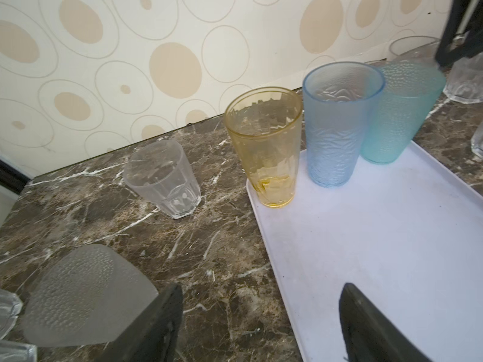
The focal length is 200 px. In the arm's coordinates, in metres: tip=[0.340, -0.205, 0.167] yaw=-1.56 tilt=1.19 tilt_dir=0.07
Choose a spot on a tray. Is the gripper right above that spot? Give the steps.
Tray: at (402, 233)
Spot straight below the gripper: (280, 339)
Gap right in the picture: about 0.158 m
Gap up in the picture: about 0.094 m
Picture right, in the arm's axes = (cos(yaw), sin(yaw)) = (cos(-1.56), sin(-1.56)) = (0.011, -1.000)
Picture up, in the arm's axes = (-sin(yaw), cos(yaw)) = (1.000, 0.011)
Move = gap right * picture right + gap up * picture up = 0.158 * (0.011, -1.000) + 0.094 * (1.000, 0.011) = (0.096, -0.157) m
Goal = tip + move = (0.340, -0.205) + (0.096, -0.157) = (0.436, -0.362) m
Length of the move = sqrt(0.096^2 + (-0.157)^2) = 0.184 m
Lined up (within 0.02 m)? 0.184 >= 0.02, so no
